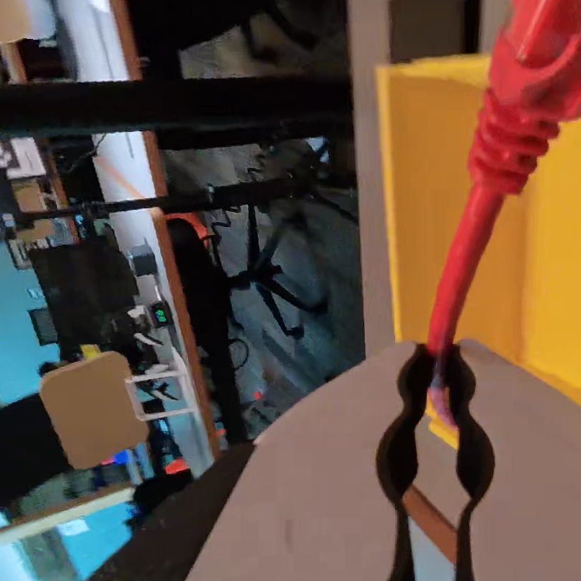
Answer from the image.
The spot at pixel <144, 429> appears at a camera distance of 196.6 cm.
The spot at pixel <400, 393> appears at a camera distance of 10.3 cm.
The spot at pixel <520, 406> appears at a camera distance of 9.3 cm.
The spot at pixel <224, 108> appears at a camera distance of 75.7 cm.
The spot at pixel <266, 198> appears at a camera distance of 181.7 cm.
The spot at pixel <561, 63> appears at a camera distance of 9.3 cm.
